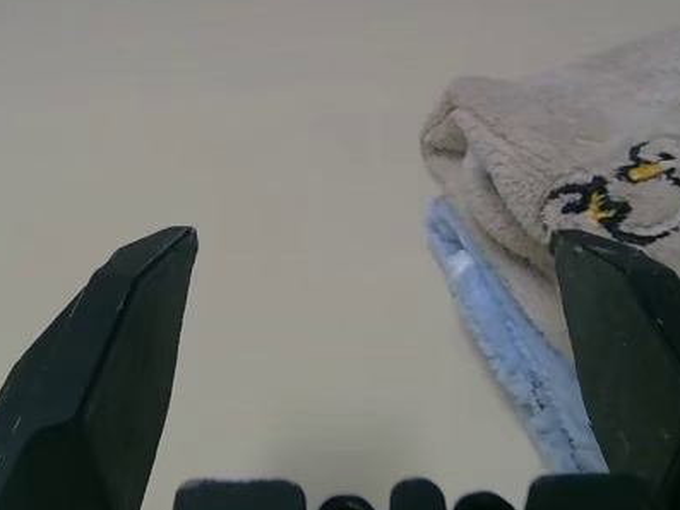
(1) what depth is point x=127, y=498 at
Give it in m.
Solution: 0.092
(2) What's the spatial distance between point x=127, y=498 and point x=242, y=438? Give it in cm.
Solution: 11.6
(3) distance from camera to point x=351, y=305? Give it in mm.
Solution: 251
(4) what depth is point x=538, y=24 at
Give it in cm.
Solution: 47.9
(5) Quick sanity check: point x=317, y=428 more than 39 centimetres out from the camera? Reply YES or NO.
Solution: NO.
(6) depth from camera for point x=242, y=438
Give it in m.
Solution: 0.206
